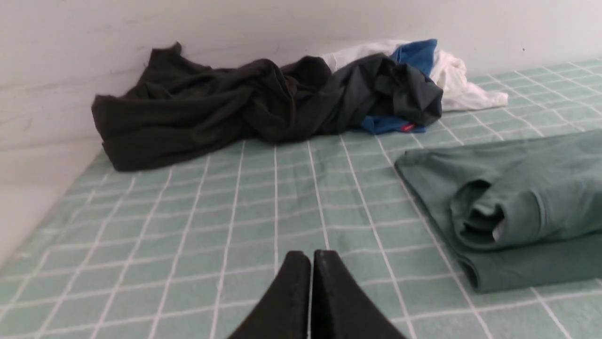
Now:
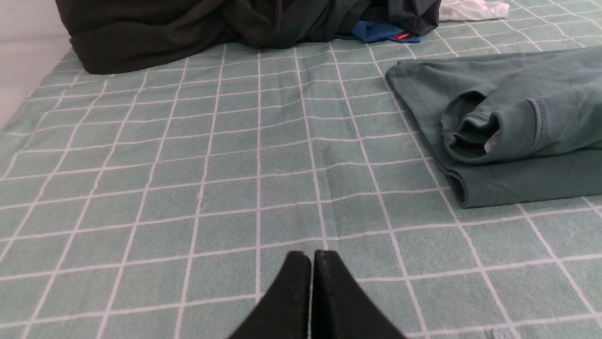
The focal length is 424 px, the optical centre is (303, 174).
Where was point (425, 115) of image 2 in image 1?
[435, 202]
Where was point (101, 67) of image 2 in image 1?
[130, 166]
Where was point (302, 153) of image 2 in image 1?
[317, 241]
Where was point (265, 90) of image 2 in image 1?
[281, 182]
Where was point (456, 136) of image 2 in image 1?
[465, 224]
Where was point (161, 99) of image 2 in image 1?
[184, 193]
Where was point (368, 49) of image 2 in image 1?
[377, 140]
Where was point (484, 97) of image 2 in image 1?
[490, 184]
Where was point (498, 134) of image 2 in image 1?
[504, 224]
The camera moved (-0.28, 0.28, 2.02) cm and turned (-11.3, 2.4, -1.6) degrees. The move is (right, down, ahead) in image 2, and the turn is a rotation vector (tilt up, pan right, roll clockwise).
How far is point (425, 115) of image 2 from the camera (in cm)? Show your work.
Same point in image 1: (435, 202)
Lens distortion: small
Without the rotation = (435, 202) rotated by (11.3, -2.4, 1.6) degrees = (417, 122)
Shift in x = 417 - 425 = -8 px, too small to triangulate
Estimated depth ~ 40.6 cm
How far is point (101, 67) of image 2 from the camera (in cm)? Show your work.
Same point in image 1: (130, 166)
Lens distortion: small
Without the rotation = (130, 166) rotated by (11.3, -2.4, 1.6) degrees = (106, 75)
Shift in y = 75 - 67 = 8 px, too small to triangulate
Estimated depth ~ 56.2 cm
